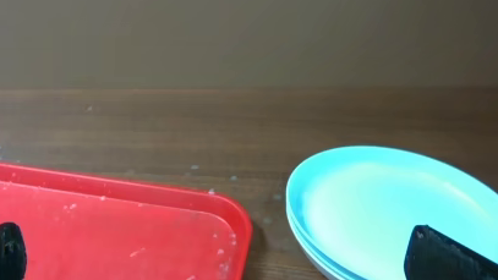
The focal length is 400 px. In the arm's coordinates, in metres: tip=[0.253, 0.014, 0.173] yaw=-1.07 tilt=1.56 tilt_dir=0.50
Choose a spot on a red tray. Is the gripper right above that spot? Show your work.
Red tray: at (138, 245)
Going straight down, the gripper lands: below the picture
Error right in the picture ≈ -0.074 m
Error up in the picture ≈ 0.182 m
Picture right, in the arm's axes = (cos(yaw), sin(yaw)) = (cos(-1.07), sin(-1.07)) = (0.480, -0.877)
Picture up, in the arm's axes = (-sin(yaw), cos(yaw)) = (0.877, 0.480)
Move = error right × picture right + error up × picture up = -0.074 × (0.480, -0.877) + 0.182 × (0.877, 0.480) = (0.124, 0.152) m
New position = tip + move = (0.253, 0.014) + (0.124, 0.152) = (0.377, 0.166) m
Length of the move = √(0.124² + 0.152²) = 0.196 m
Lined up (within 0.02 m)? 0.196 ≥ 0.02, so no
